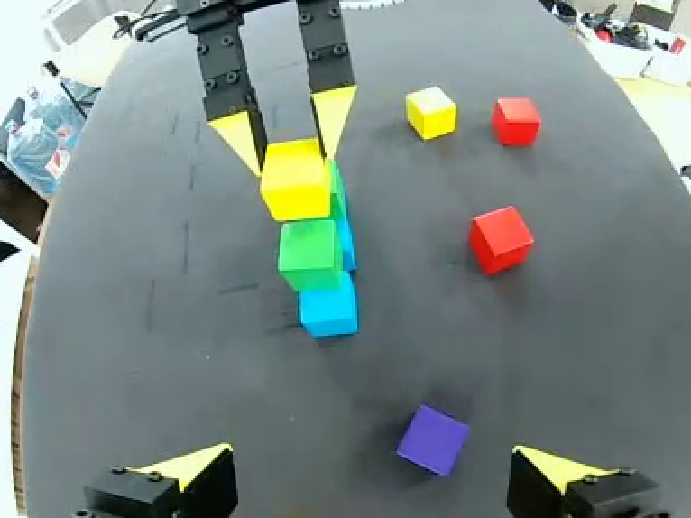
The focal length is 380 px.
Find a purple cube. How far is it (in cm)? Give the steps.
Pixel: (430, 441)
Opposite edges: (420, 468), (446, 414)
Apparent span = √((446 - 420)² + (468 - 414)²) = 60 px
True span ≈ 3.2 cm
Depth = focal length × true span / apparent span = 380 × 3.2 / 60 = 20.3 cm
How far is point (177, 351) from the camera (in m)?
0.252
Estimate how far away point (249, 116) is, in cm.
16.0
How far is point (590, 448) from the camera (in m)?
0.204
